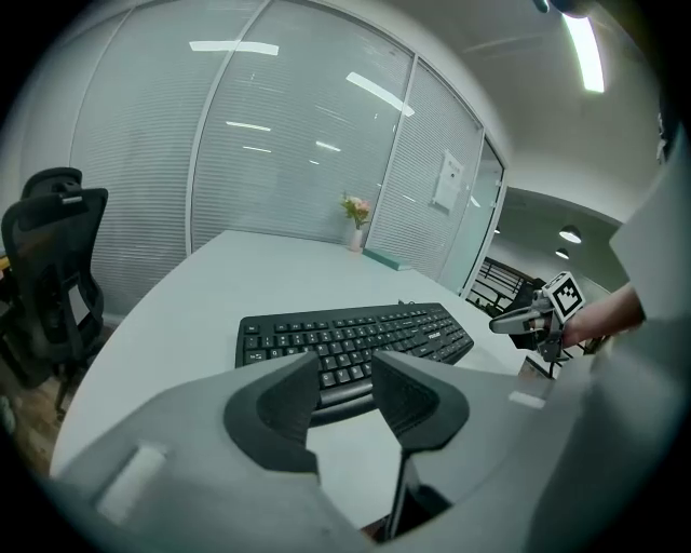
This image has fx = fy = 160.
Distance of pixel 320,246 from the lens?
approx. 889 mm

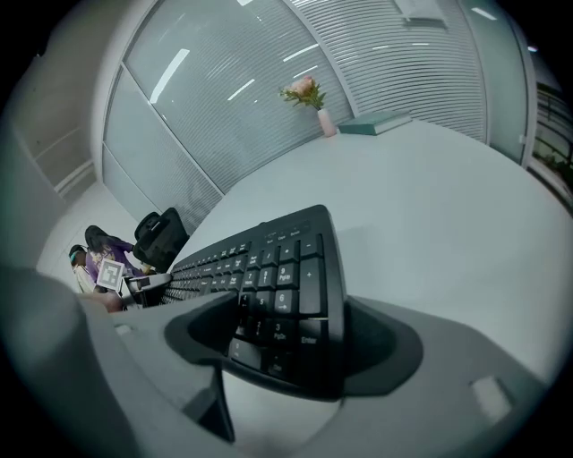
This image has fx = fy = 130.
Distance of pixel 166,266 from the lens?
approx. 890 mm

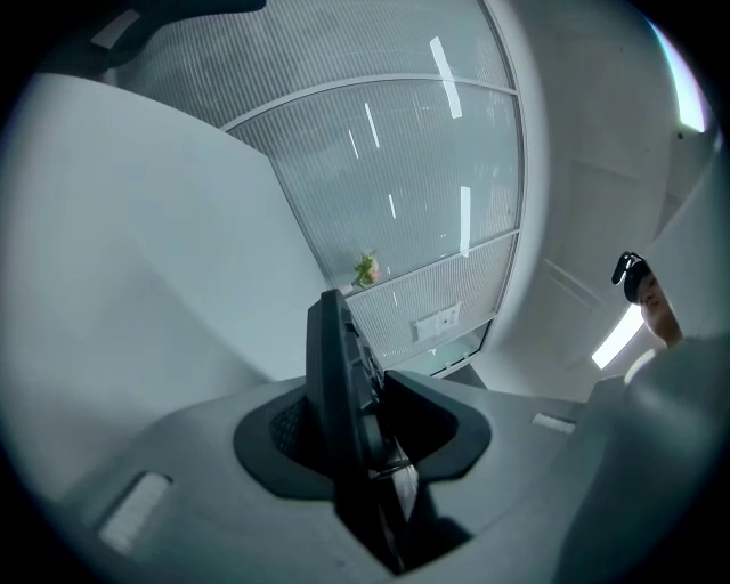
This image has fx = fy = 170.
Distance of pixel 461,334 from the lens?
approx. 1858 mm

